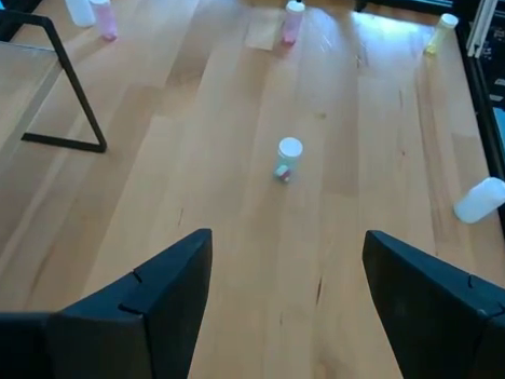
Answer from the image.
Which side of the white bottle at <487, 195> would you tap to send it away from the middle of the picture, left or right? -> Left
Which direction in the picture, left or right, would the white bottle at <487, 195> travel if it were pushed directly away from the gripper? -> Right
